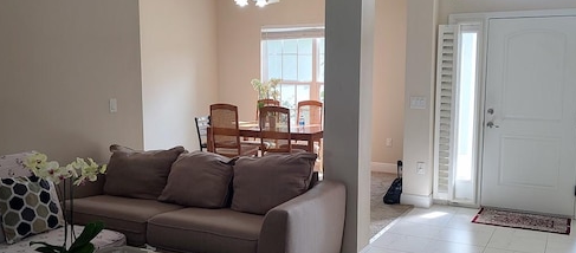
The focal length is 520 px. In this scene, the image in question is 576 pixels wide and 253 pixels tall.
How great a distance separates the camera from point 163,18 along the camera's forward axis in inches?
265

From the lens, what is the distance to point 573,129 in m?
4.56

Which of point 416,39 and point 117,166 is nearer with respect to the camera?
point 117,166

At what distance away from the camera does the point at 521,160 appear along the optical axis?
188 inches

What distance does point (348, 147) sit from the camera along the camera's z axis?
3.35m

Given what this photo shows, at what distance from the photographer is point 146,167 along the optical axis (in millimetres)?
3721

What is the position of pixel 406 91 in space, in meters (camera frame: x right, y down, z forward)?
(1.17, -0.34, 5.08)

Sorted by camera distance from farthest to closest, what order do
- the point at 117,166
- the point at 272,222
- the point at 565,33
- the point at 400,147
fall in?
the point at 400,147 → the point at 565,33 → the point at 117,166 → the point at 272,222

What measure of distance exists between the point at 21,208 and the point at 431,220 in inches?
129

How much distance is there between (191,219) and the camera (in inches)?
121

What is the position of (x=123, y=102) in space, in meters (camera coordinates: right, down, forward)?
(-1.36, -0.20, 4.29)

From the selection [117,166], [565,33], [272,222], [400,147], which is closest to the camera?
[272,222]

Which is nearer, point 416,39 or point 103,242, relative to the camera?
point 103,242

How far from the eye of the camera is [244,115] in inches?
301

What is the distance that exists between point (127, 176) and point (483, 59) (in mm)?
3332

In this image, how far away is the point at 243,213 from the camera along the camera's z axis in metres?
3.26

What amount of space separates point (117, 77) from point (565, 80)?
3.87 meters

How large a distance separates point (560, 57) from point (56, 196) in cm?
421

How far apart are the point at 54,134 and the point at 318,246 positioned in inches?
83.9

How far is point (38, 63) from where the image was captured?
3.65m

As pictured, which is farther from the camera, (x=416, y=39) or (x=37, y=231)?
(x=416, y=39)

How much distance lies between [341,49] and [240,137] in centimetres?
269

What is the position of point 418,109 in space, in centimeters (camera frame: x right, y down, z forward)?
(127, -17, 503)
